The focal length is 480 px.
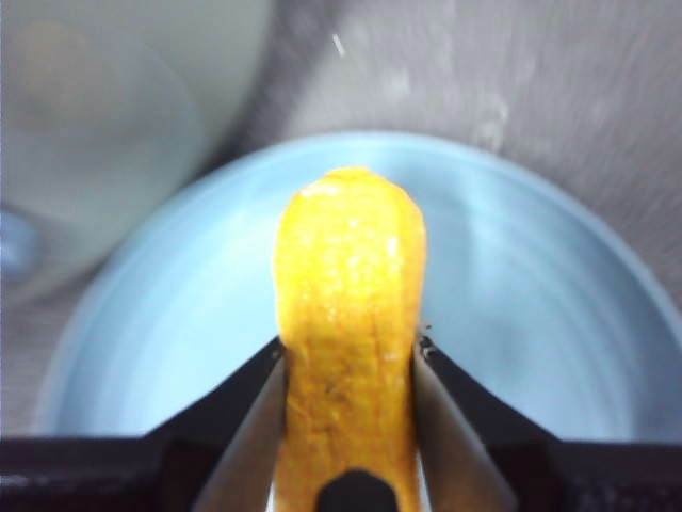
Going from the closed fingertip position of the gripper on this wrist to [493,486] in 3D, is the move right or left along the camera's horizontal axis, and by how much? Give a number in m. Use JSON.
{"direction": "right", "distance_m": 0.023}

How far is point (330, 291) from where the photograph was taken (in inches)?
4.28

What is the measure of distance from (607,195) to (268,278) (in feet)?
0.421

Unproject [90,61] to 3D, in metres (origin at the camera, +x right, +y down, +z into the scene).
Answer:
(-0.068, -0.050, 0.126)

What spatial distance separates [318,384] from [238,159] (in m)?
0.127

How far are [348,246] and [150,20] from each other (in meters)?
0.088

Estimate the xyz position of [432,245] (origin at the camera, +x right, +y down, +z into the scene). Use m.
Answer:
(0.030, -0.003, 0.176)

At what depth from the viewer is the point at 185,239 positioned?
18.2 centimetres

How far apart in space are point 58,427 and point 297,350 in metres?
0.108

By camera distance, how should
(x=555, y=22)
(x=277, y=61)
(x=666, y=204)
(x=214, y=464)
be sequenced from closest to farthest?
(x=214, y=464), (x=666, y=204), (x=555, y=22), (x=277, y=61)

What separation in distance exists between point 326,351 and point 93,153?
92mm

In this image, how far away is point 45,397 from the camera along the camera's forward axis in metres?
0.197

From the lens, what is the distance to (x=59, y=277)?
0.573 feet

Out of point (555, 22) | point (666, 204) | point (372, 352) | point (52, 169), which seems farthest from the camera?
point (555, 22)

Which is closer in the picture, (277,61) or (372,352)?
(372,352)

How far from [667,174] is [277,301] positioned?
0.146 metres

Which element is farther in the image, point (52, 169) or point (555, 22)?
point (555, 22)

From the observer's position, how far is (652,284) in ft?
0.460

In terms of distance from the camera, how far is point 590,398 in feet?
0.492

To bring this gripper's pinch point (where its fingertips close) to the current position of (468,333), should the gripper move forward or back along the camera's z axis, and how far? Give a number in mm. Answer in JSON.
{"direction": "forward", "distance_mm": 31}

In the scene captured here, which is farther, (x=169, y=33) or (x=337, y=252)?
(x=169, y=33)

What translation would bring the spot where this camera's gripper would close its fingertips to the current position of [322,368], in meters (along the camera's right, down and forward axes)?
(-0.006, 0.000, -0.025)

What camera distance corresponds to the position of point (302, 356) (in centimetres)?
11.1

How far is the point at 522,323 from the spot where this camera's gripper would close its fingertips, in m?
0.064

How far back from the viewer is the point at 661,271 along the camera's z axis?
0.530 ft

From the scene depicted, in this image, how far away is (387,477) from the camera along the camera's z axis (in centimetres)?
10.5

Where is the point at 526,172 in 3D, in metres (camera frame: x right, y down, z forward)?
(0.058, -0.027, 0.159)
